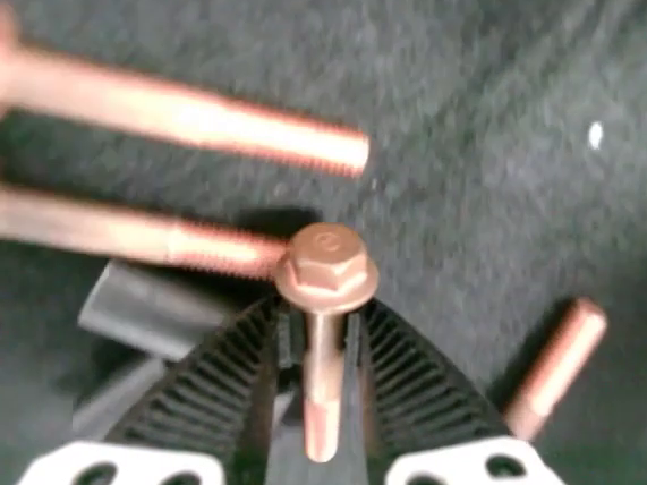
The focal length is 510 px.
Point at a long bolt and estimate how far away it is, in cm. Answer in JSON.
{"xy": [36, 218], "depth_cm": 11.2}
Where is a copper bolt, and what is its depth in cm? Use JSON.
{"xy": [329, 277], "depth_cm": 10.8}
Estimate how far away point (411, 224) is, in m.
0.122
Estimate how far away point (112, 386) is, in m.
0.135
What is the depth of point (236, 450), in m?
0.081
